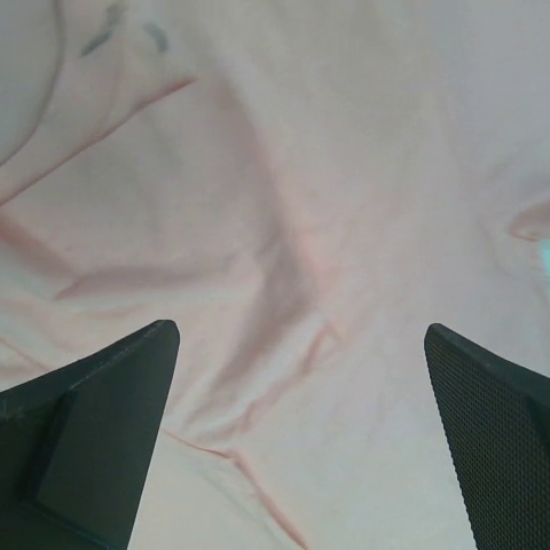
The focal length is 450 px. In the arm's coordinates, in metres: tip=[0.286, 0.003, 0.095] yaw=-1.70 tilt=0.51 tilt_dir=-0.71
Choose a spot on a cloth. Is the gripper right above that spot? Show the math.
Cloth: at (308, 182)
Going straight down, the gripper lands at: (245, 235)
Gap right in the picture: about 0.034 m
Gap up in the picture: about 0.025 m
Picture right, in the arm's axes = (cos(yaw), sin(yaw)) = (cos(-1.70), sin(-1.70)) = (-0.129, -0.992)
Picture up, in the arm's axes = (-sin(yaw), cos(yaw)) = (0.992, -0.129)
Move = gap right * picture right + gap up * picture up = 0.034 * (-0.129, -0.992) + 0.025 * (0.992, -0.129) = (0.020, -0.037) m
Target = tip + move = (0.286, 0.003) + (0.020, -0.037) = (0.306, -0.034) m
Length of the move = sqrt(0.020^2 + (-0.037)^2) = 0.042 m
Lined up (within 0.02 m)? 0.042 >= 0.02, so no
